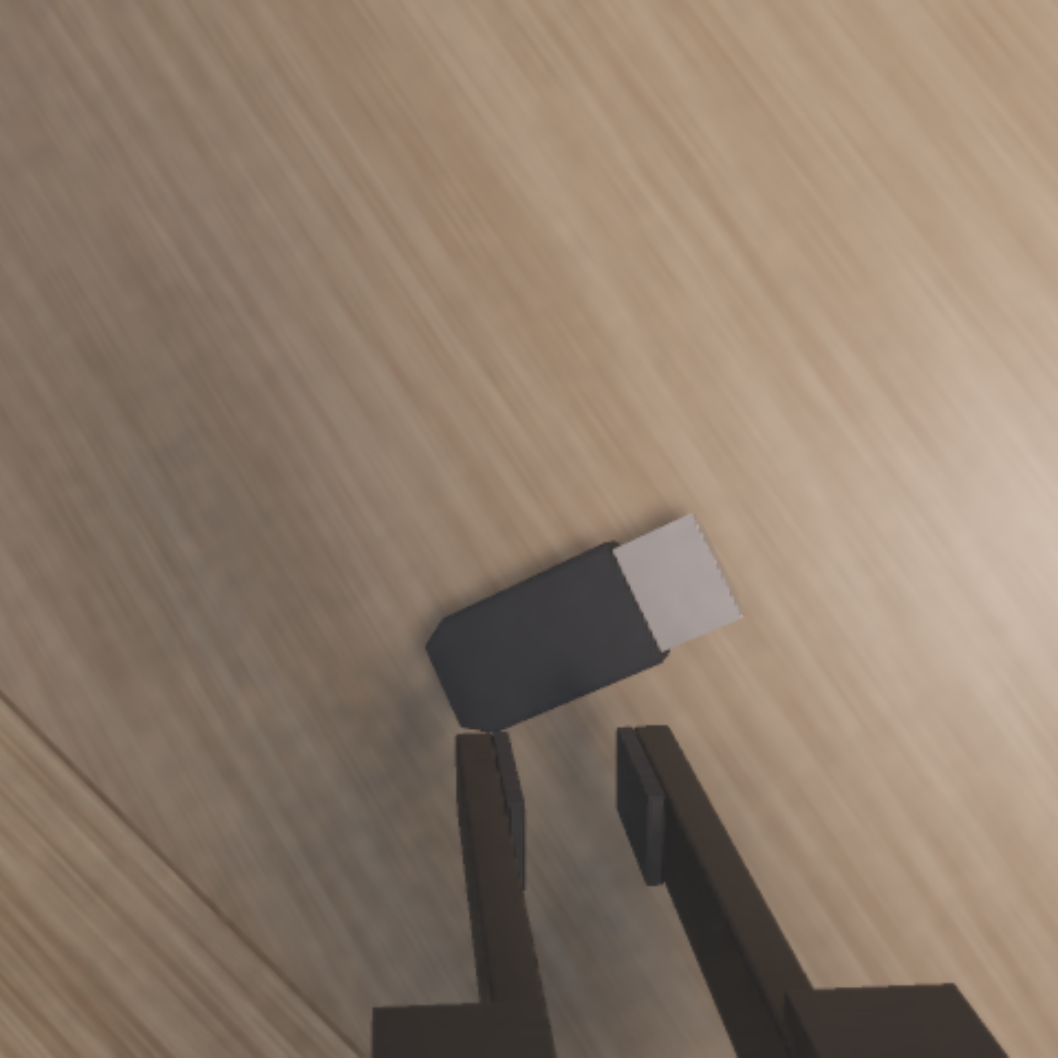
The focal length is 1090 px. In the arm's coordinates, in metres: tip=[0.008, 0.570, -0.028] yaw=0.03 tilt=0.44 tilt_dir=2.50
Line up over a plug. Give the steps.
Plug: at (580, 624)
Spot straight below the gripper: (624, 699)
Offset right in the picture ~ -0.005 m
Offset up in the picture ~ 0.016 m
Picture right, in the arm's axes = (cos(yaw), sin(yaw)) = (cos(0.03), sin(0.03)) = (1.000, 0.030)
Picture up, in the arm's axes = (-sin(yaw), cos(yaw)) = (-0.030, 1.000)
Move = offset right * picture right + offset up * picture up = -0.005 * (1.000, 0.030) + 0.016 * (-0.030, 1.000) = (-0.005, 0.016) m
New position = tip + move = (0.008, 0.570) + (-0.005, 0.016) = (0.003, 0.586) m
Distance to move = sqrt((-0.005)**2 + 0.016**2) = 0.017 m
Lined up already (within 0.02 m)? 0.017 < 0.02, so yes
